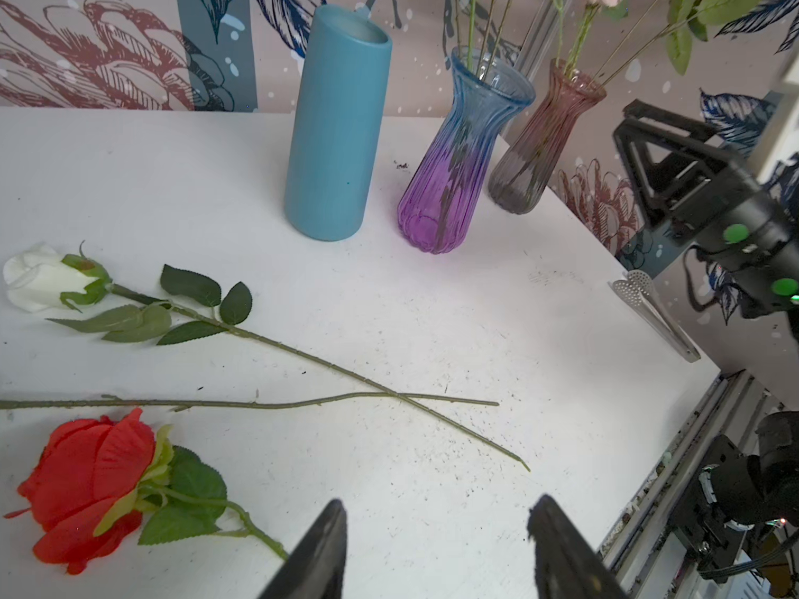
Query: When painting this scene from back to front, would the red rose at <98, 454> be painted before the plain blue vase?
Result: No
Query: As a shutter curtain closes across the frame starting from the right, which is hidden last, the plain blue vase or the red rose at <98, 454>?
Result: The red rose
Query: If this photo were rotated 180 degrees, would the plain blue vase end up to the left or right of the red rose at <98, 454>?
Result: Left
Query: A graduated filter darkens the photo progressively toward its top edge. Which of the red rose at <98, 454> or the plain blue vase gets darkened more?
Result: The plain blue vase
